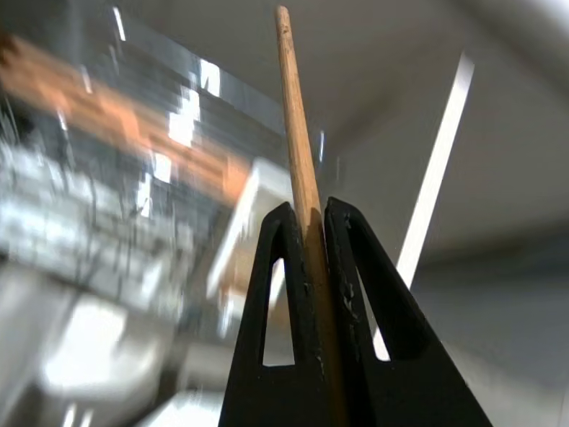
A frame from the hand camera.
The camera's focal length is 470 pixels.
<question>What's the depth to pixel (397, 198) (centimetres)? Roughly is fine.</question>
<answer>43</answer>
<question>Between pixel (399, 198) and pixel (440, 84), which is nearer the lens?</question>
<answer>pixel (399, 198)</answer>
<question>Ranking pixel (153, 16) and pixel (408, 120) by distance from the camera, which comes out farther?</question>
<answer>pixel (153, 16)</answer>
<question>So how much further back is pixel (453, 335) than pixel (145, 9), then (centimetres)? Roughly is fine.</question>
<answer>31</answer>
